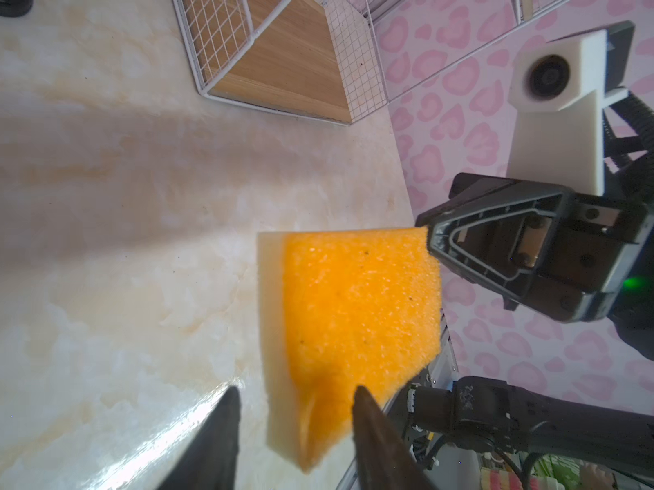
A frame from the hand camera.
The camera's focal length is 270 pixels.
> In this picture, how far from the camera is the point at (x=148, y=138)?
Approximately 20.8 cm.
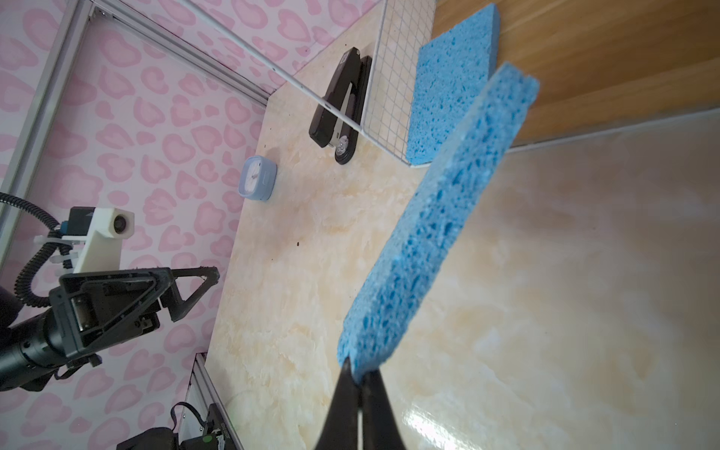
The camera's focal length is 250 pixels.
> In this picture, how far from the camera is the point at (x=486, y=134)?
Approximately 8.6 cm.
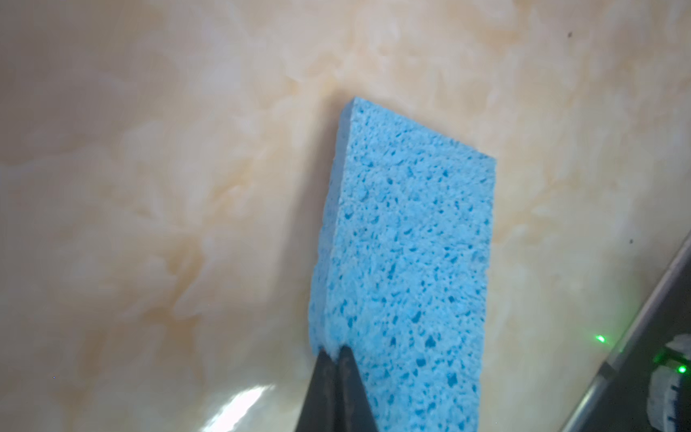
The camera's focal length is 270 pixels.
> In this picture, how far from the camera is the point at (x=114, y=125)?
Approximately 9.0 cm.
